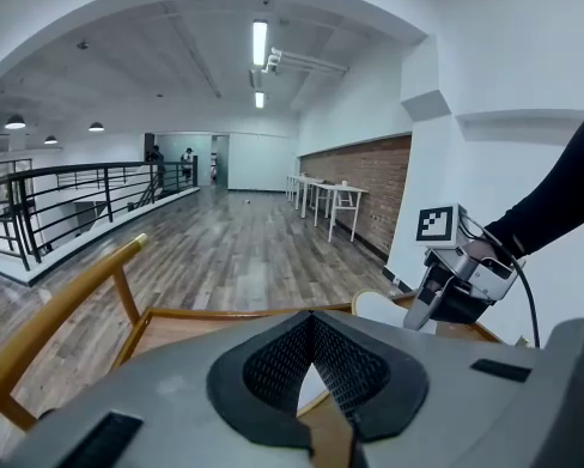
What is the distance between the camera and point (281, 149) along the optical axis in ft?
17.000

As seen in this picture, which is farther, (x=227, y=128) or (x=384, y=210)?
(x=227, y=128)

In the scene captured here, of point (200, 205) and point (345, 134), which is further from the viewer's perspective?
point (200, 205)

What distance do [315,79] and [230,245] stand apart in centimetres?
381.7

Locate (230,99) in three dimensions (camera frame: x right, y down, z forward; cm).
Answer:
(-188.8, -389.9, 446.0)

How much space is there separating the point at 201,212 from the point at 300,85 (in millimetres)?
3680

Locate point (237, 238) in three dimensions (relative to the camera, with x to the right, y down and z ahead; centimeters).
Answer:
(-71.8, 6.6, 236.2)

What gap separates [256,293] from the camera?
1383mm

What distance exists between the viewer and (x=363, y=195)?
2.407 metres

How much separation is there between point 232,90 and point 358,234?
5.107 metres

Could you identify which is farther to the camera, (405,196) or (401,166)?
(401,166)

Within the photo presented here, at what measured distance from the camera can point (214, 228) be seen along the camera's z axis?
266.3cm

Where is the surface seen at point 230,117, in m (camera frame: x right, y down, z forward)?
(-1.873, -3.383, 4.659)

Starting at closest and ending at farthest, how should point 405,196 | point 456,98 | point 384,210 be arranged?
point 456,98 → point 405,196 → point 384,210

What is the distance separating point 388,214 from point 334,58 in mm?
2899

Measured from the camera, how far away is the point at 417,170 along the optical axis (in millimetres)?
1241

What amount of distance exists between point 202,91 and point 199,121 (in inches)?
36.01

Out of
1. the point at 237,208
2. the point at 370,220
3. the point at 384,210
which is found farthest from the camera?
the point at 237,208

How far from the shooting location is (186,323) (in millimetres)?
286

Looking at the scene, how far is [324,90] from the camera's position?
330.3 centimetres

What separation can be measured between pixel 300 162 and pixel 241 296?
4.953 meters

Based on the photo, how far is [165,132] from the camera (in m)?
4.390

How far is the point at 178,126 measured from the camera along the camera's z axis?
4.435 metres
